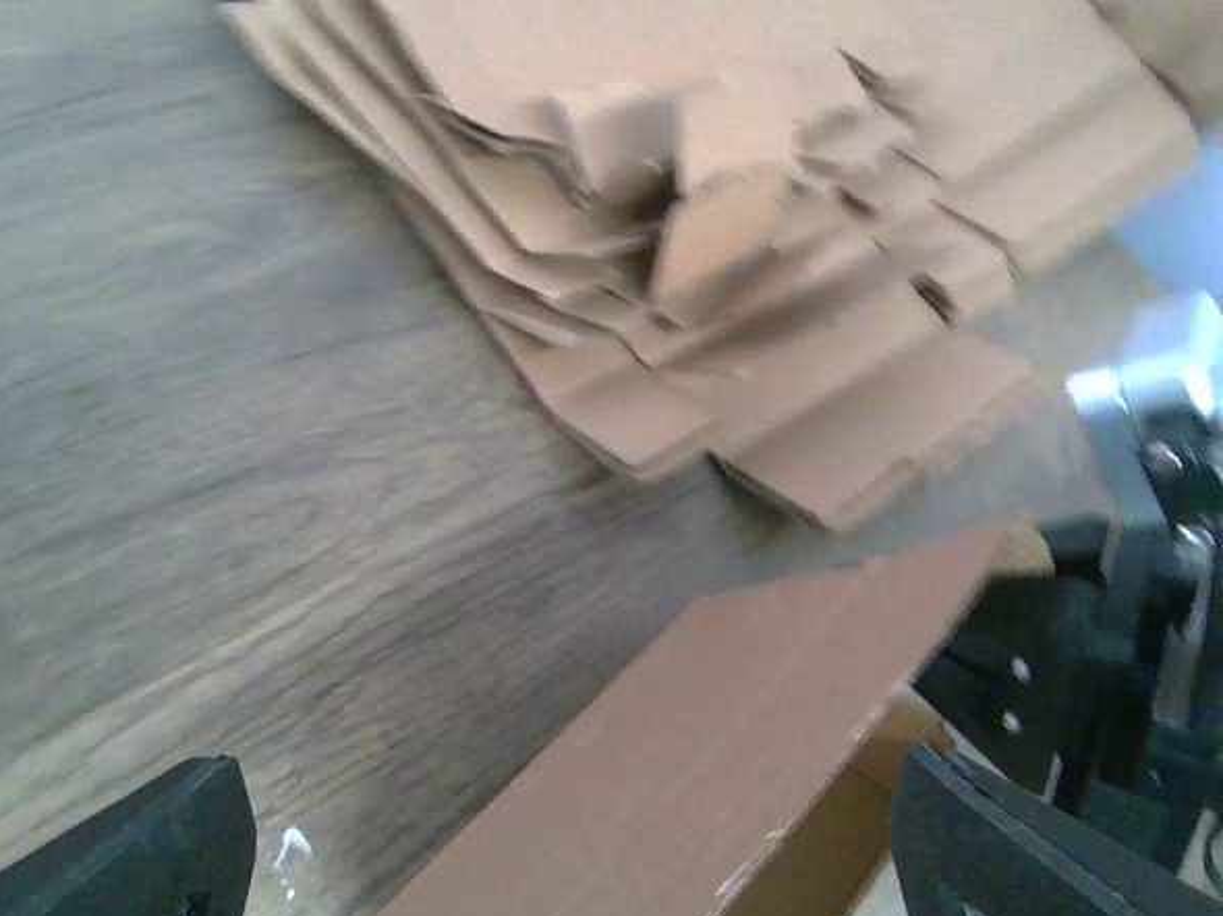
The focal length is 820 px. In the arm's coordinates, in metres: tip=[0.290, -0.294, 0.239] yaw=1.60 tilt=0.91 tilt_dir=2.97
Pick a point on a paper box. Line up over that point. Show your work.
Paper box: pixel (687, 848)
Going straight down, the gripper lands at: (421, 862)
Error right in the image ≈ 0.048 m
Error up in the image ≈ -0.001 m
Image right, in the arm's axes = (cos(yaw), sin(yaw)) = (cos(1.60), sin(1.60)) = (-0.029, 1.000)
Image up, in the arm's axes = (-sin(yaw), cos(yaw)) = (-1.000, -0.029)
Move = error right × image right + error up × image up = 0.048 × (-0.029, 1.000) + (-0.001) × (-1.000, -0.029) = (0.000, 0.048) m
Target = tip + move = (0.290, -0.294) + (0.000, 0.048) = (0.290, -0.246) m
Length of the move = √(0.000² + 0.048²) = 0.048 m
Lined up before moving (within 0.02 m)? 0.048 ≥ 0.02, so no
